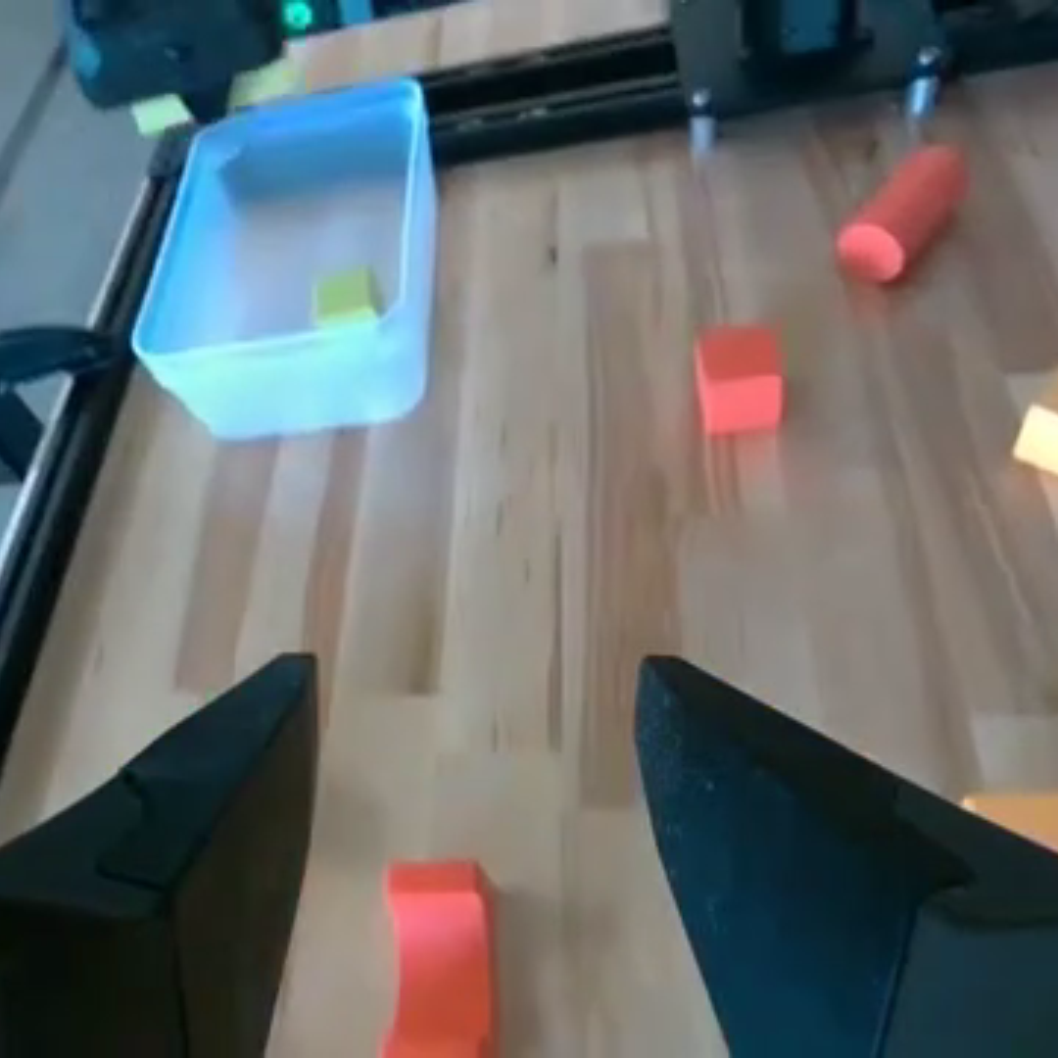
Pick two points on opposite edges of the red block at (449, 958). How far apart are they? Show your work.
Actual size ≈ 3.1 cm
Endpoints: (395, 958), (495, 958)
Size in the image = 495 - 395 = 100 px
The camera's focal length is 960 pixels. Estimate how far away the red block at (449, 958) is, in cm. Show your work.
Depth = focal length · actual size / size in the image = 960 · 3.1 / 100 = 29.8 cm
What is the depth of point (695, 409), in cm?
40.5
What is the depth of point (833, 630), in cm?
33.4
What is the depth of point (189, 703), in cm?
38.8
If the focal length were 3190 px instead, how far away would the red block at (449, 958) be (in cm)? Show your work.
Depth = focal length · actual size / size in the image = 3190 · 3.1 / 100 = 98.9 cm
